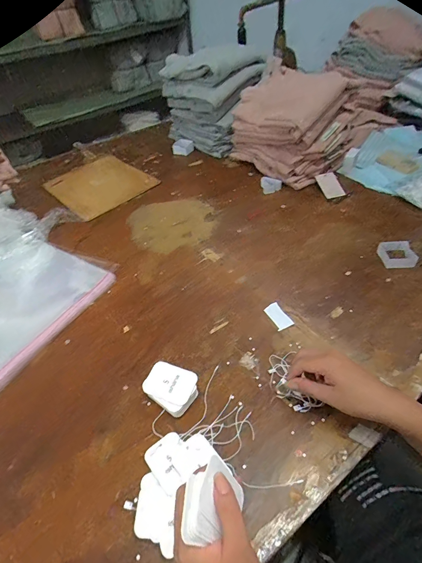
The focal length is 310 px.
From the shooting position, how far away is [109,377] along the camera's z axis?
499 millimetres

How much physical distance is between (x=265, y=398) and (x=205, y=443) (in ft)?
0.344

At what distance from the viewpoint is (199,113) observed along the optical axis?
938 mm

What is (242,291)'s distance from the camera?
1.967ft

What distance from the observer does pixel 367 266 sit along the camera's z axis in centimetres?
61.9

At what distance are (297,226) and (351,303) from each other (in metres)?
0.248

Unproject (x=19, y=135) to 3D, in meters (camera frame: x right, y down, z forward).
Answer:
(-1.225, -0.932, 1.998)

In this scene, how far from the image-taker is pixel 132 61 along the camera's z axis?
202.9cm

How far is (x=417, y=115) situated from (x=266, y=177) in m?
0.554

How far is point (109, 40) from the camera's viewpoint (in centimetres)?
192.7

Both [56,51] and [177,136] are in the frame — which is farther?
[56,51]

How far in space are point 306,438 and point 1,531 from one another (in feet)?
1.263

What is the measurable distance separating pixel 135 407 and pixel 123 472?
0.084 m

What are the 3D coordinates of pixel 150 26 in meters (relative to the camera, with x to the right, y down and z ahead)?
(-0.379, -1.580, 1.945)

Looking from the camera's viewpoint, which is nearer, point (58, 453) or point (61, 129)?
point (58, 453)

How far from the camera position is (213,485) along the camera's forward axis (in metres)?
0.290

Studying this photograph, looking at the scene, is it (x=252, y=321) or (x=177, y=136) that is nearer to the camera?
(x=252, y=321)

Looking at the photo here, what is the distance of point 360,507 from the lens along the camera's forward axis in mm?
494

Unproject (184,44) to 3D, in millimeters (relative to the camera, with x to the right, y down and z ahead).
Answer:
(-171, -1534, 2032)

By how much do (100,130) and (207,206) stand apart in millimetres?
1794

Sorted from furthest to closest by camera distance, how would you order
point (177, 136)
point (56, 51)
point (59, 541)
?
point (56, 51)
point (177, 136)
point (59, 541)

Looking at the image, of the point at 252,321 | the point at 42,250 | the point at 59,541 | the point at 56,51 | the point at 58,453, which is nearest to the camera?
the point at 59,541

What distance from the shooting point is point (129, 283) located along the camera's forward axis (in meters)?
0.643
